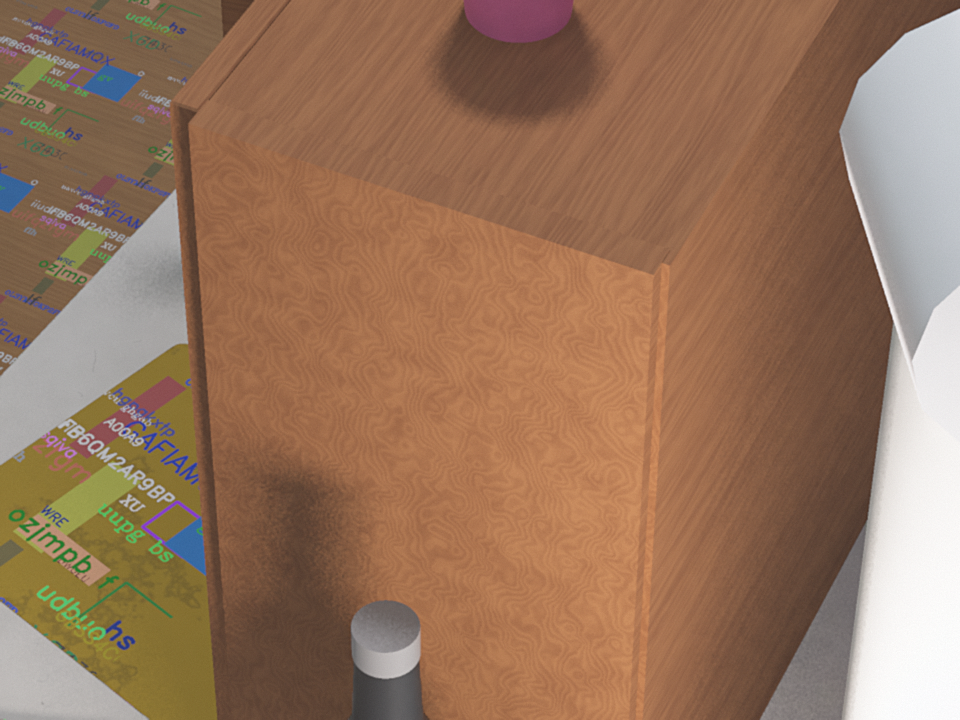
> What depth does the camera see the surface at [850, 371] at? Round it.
6 ft
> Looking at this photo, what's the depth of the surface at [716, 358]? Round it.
5 ft
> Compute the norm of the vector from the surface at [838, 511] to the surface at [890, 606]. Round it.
2 ft
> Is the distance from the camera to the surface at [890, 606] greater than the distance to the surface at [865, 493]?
no
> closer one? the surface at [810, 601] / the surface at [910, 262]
the surface at [910, 262]
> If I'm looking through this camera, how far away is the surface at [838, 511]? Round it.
6 ft
